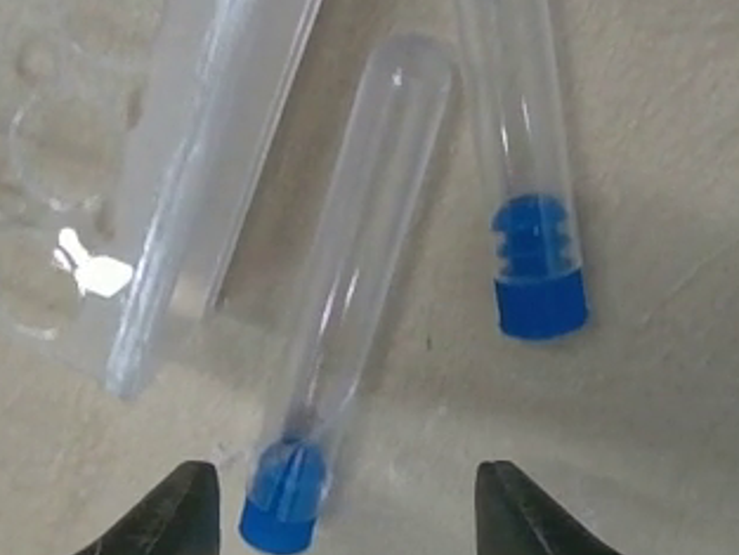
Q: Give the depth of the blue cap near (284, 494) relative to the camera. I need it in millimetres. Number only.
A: 168
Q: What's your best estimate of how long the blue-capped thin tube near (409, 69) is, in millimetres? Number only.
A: 84
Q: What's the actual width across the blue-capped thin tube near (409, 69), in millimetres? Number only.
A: 14
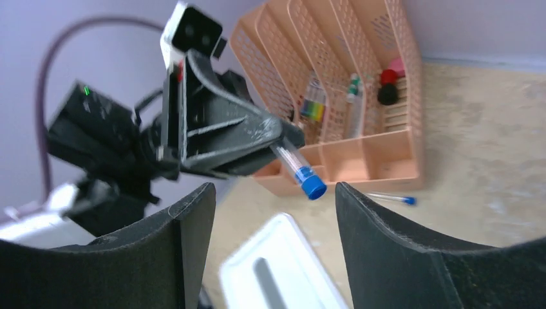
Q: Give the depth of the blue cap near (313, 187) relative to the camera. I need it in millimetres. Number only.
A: 160
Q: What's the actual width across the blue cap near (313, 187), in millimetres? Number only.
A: 12
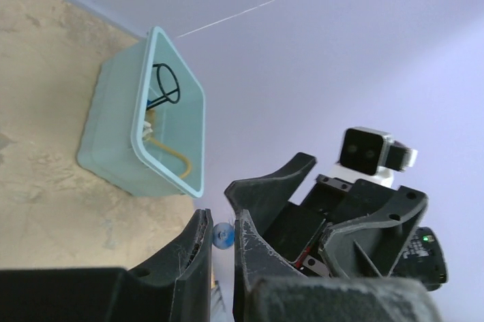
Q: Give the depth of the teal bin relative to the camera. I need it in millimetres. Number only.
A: 447
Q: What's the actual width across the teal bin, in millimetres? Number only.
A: 244
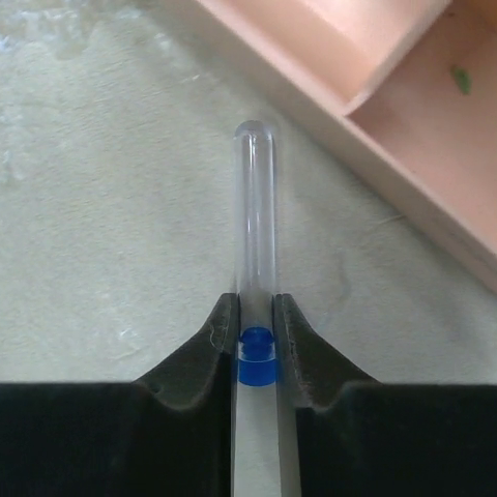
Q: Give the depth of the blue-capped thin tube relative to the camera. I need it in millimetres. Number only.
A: 147
